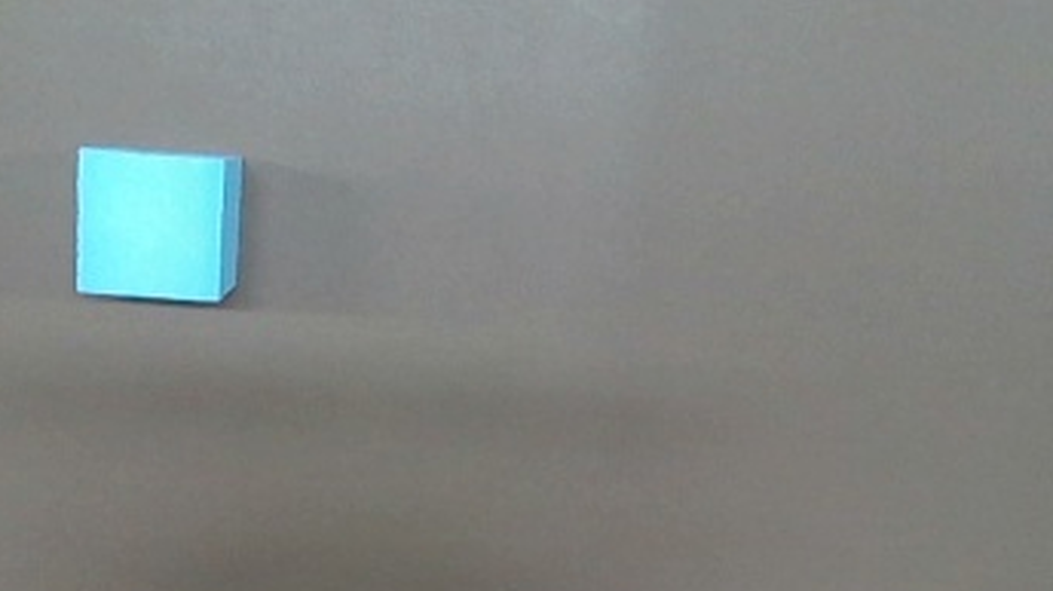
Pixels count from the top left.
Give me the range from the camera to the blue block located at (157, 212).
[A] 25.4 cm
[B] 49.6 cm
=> [B] 49.6 cm
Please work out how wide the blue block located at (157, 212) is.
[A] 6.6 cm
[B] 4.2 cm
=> [A] 6.6 cm
